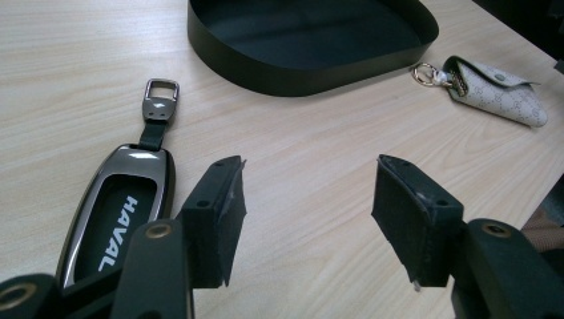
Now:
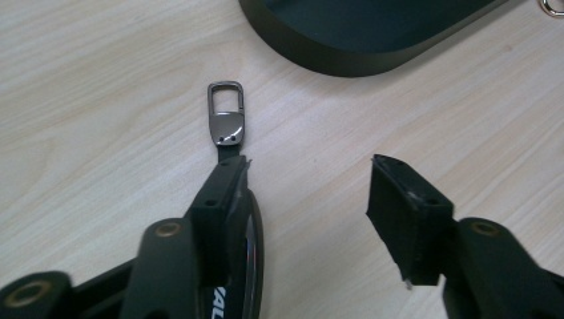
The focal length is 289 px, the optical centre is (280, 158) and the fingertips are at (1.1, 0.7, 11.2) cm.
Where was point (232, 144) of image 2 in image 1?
[160, 119]
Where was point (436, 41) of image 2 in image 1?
[340, 81]
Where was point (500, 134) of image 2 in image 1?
[395, 150]
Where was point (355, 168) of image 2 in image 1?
[273, 157]
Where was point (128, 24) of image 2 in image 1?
[88, 34]
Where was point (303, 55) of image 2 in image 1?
[237, 72]
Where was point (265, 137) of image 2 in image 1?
[193, 125]
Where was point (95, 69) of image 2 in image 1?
[44, 56]
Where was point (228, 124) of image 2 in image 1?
[160, 106]
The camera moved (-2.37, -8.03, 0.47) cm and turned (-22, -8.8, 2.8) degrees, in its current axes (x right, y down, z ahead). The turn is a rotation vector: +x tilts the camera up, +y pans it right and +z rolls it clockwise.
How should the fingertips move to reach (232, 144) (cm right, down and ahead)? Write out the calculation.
In image 1: (160, 119)
Lens distortion: small
Corrected for the turn = (160, 119) rotated by (22, 8.8, -2.8) degrees = (193, 5)
Disparity in y = 5 − 144 = -139 px
Pixels from centre = 5 − 158 = -153 px
Depth = (focal length × move down − pixels from centre × move ahead) ÷ disparity = (289 × (-8.03) − (-153) × 0.47) ÷ (-139) = (-2320.67 − (-71.91)) ÷ (-139) = -2248.76 ÷ (-139) = 16.2 cm
Right of the camera = (x − centre x) × depth ÷ focal length = (232 − 280) × 16.2 ÷ 289 = -2.7 cm
Down from the camera = (y − centre y) × depth ÷ focal length = (144 − 158) × 16.2 ÷ 289 = -0.8 cm
From the fingertips = (right, down, depth) − fingertips = (-2.7, -0.8, 16.2) − (1.1, 0.7, 11.2) = (-3.8, -1.5, 5.0) cm
Between the fingers? no
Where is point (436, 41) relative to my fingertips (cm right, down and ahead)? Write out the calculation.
In image 1: (340, 81)
Lens distortion: small
Corrected for the turn = (340, 81) rotated by (22, 8.8, -2.8) degrees = (400, -73)
Disparity in y = -73 − 41 = -114 px
Pixels from centre = -73 − 158 = -231 px
Depth = (focal length × move down − pixels from centre × move ahead) ÷ disparity = (289 × (-8.03) − (-231) × 0.47) ÷ (-114) = (-2320.67 − (-108.57)) ÷ (-114) = -2212.1 ÷ (-114) = 19.4 cm
Right of the camera ≈ 10.6 cm
Down from the camera ≈ -8.0 cm
From the fingertips = (right, down, depth) − fingertips = (10.6, -8.0, 19.4) − (1.1, 0.7, 11.2) = (9.5, -8.7, 8.2) cm
Between the fingers? no
